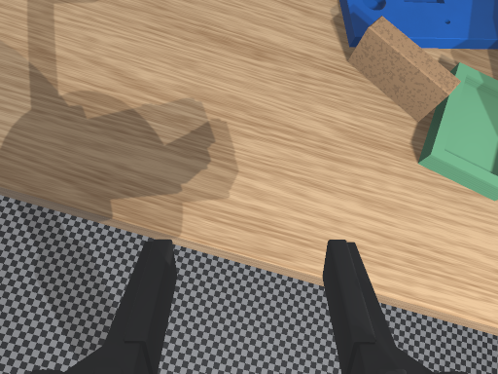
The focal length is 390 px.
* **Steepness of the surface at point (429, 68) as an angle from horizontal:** 1°
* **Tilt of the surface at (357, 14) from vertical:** 90°
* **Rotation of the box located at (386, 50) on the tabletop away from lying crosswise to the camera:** 44°
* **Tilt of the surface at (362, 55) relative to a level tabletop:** 90°
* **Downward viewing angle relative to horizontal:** 69°
